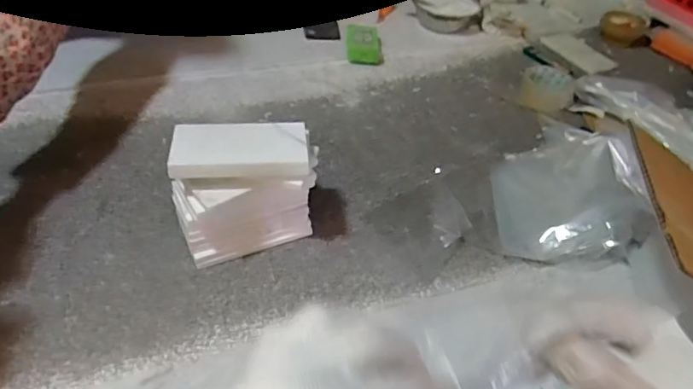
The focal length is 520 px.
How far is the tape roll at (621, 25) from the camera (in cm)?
117.6
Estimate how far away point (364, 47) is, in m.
1.011
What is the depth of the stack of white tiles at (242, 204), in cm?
62.3
